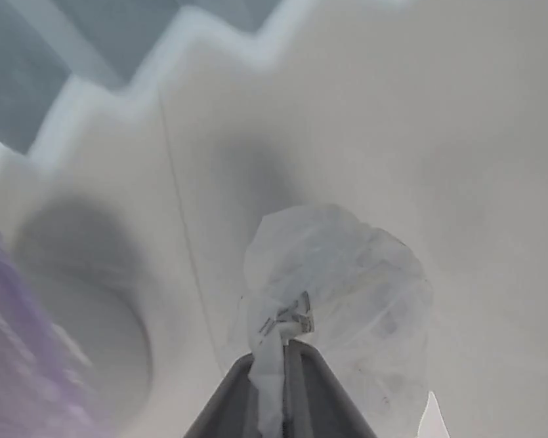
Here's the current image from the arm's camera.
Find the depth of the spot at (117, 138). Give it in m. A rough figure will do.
0.42m
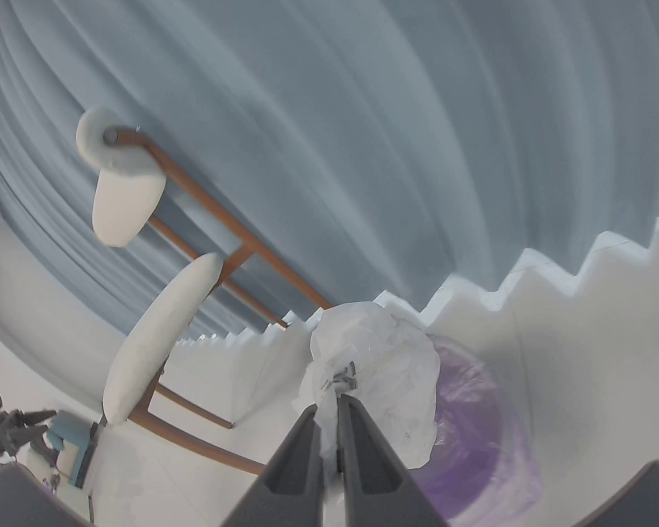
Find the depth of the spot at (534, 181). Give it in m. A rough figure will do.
0.33m
